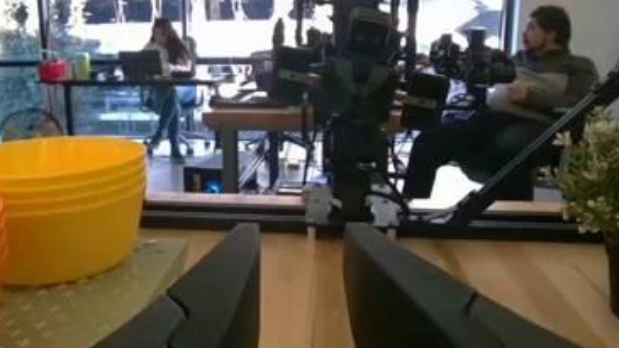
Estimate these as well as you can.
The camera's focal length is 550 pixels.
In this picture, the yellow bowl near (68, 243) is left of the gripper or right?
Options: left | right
left

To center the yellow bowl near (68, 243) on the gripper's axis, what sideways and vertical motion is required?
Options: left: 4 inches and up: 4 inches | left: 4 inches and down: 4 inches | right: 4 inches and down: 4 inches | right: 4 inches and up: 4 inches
left: 4 inches and down: 4 inches

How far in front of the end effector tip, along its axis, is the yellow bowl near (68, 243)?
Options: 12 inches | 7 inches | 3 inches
7 inches

